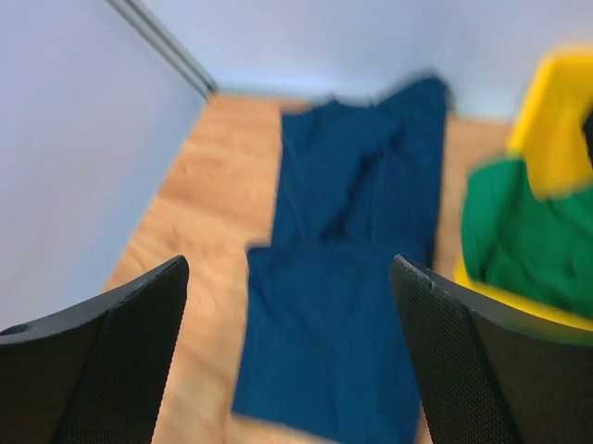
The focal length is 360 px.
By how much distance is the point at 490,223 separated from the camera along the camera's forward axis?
0.960 feet

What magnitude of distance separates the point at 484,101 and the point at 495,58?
0.059m

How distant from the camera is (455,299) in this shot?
3.81 inches

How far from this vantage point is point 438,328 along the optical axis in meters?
0.103

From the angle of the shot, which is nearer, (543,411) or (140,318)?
(543,411)

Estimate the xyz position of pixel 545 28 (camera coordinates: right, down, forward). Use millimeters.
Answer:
(222, -169, 312)

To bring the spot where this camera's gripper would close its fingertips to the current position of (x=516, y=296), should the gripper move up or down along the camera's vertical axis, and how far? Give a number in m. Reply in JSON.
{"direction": "down", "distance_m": 0.040}

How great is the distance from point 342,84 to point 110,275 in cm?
50.1

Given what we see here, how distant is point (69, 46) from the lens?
517 mm

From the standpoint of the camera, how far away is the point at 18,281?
544 mm

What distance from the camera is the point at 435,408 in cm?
10.5

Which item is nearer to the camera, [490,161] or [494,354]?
[494,354]

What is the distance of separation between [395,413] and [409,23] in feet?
1.235

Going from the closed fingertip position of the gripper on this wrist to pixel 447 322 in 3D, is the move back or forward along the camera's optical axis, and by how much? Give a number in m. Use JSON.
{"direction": "back", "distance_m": 0.052}

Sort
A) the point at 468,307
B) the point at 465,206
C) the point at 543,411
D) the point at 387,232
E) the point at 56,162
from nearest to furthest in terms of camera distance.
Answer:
the point at 543,411 → the point at 468,307 → the point at 465,206 → the point at 387,232 → the point at 56,162

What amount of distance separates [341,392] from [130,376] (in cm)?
26.6

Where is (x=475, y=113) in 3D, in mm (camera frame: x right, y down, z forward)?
(215, -126, 417)

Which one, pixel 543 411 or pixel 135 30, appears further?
pixel 135 30

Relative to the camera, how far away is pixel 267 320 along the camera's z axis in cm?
40.7

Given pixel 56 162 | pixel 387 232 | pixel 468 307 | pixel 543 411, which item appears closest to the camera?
pixel 543 411

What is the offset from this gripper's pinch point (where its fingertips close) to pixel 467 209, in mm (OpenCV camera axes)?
(150, -30, 155)

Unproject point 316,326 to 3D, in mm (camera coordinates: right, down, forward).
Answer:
(25, 111, 375)

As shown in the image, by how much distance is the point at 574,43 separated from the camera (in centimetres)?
31.2

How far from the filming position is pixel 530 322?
82 millimetres

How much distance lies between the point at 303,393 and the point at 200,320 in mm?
184

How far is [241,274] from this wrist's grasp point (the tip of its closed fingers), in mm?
334

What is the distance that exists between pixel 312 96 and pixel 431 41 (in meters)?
0.211
